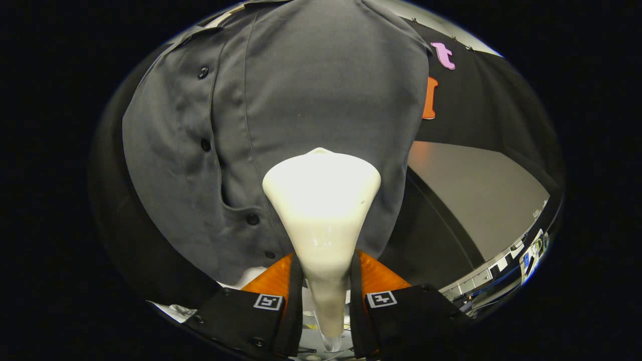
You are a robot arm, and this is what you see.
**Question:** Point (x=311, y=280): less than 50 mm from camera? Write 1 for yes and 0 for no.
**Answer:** 0

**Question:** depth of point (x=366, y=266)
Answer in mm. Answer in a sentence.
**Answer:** The range from the camera to point (x=366, y=266) is 106 mm.

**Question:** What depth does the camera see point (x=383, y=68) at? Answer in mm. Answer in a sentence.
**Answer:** Point (x=383, y=68) appears at a camera distance of 110 mm.

